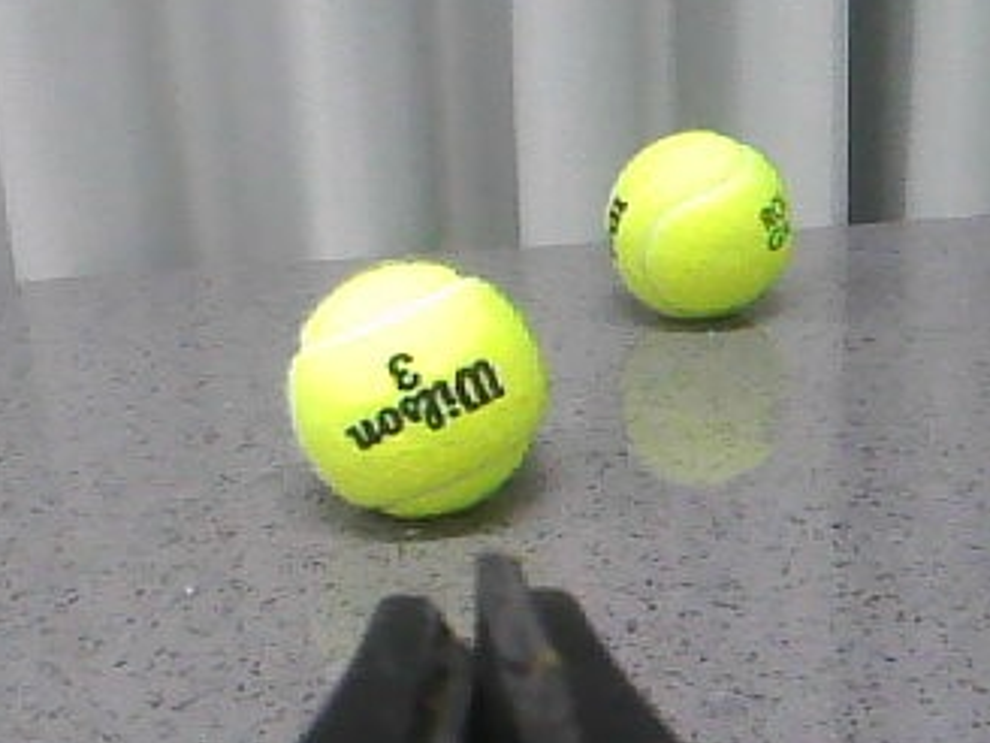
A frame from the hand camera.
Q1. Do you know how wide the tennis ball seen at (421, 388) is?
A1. About 64 millimeters.

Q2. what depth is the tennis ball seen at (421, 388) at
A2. About 365 millimeters.

